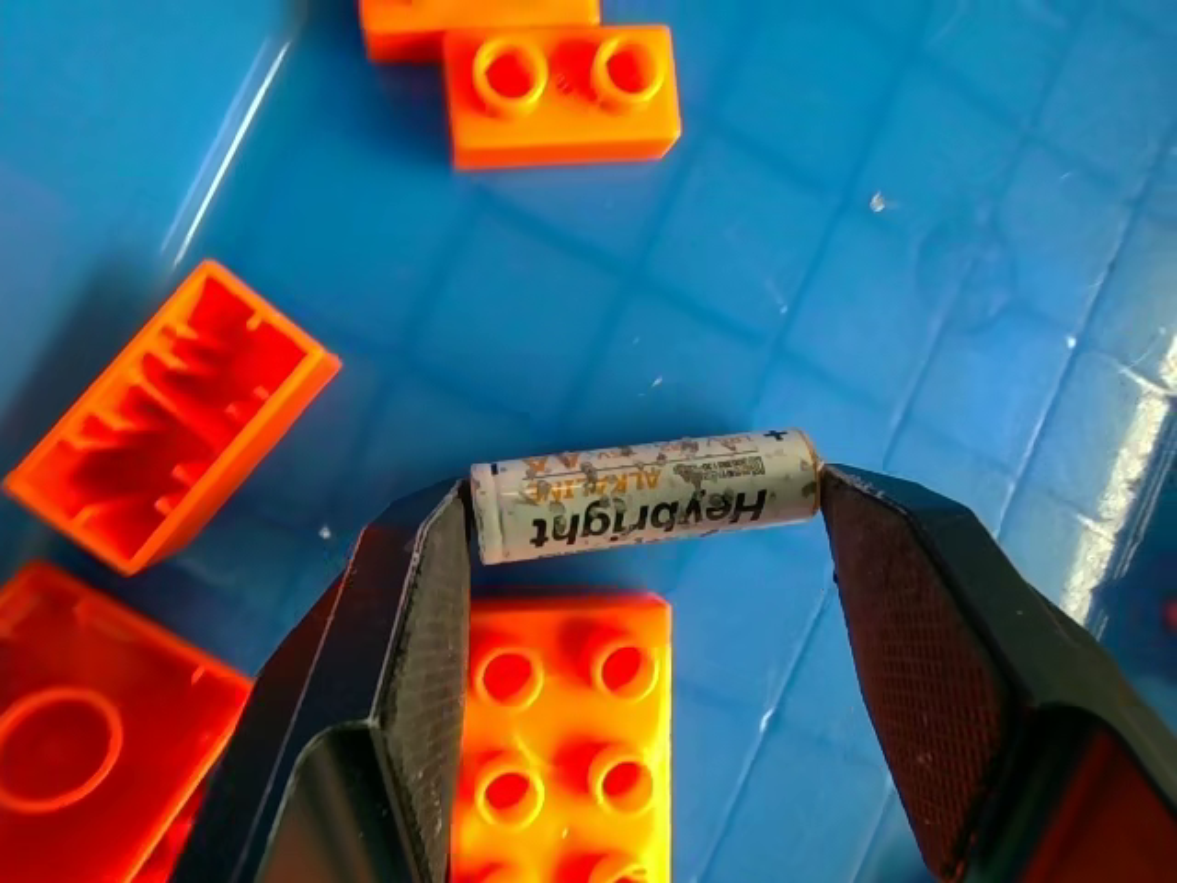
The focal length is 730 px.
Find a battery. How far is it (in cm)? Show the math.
Pixel: (640, 492)
Edges: (477, 515), (817, 473)
Span in the image = √((817 − 477)² + (515 − 473)²) = 343 px
True span ≈ 5.0 cm
Depth = focal length × true span ÷ span in the image = 730 × 5.0 ÷ 343 = 10.6 cm
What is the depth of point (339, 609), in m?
0.073
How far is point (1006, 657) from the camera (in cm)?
6.1
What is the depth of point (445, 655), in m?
0.085
